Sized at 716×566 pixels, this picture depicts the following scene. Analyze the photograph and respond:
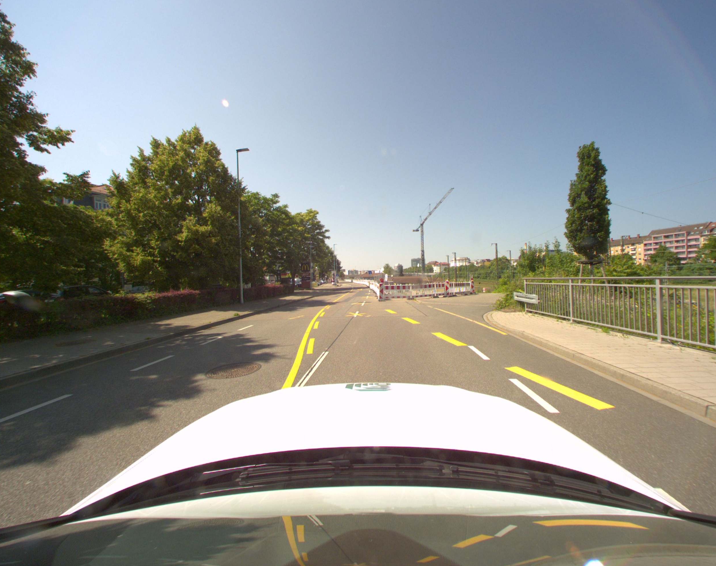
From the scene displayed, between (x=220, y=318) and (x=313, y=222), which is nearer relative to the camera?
(x=220, y=318)

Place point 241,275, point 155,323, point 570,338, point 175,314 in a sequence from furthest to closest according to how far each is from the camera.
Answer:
1. point 241,275
2. point 175,314
3. point 155,323
4. point 570,338

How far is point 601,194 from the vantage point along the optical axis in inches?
377

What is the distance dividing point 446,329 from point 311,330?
155 inches

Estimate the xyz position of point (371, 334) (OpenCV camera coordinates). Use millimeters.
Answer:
(377, 1367, 7535)

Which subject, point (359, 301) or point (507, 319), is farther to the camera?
point (359, 301)

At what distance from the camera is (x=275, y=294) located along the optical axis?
1018 inches

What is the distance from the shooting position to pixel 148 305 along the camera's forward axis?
11134mm

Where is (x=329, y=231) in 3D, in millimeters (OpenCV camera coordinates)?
(-5049, -9154, 50253)

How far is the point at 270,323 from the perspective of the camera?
34.0ft

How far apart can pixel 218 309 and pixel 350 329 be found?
1018 centimetres

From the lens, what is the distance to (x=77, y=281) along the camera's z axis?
9.55 meters

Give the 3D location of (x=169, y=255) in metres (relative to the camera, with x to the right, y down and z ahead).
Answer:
(-10.91, -1.61, 16.32)

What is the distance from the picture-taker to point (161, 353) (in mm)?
6482

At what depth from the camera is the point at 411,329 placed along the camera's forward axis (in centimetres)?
806

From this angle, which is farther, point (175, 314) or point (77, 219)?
point (175, 314)

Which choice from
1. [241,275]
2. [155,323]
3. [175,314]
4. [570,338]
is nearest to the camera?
[570,338]

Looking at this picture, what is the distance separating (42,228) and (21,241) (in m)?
2.64

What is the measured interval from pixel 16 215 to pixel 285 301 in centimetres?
1465

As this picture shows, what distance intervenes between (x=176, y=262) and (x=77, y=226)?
24.6 feet

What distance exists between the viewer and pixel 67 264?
375 inches

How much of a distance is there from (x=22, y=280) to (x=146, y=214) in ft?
21.5

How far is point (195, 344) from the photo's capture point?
24.1 feet
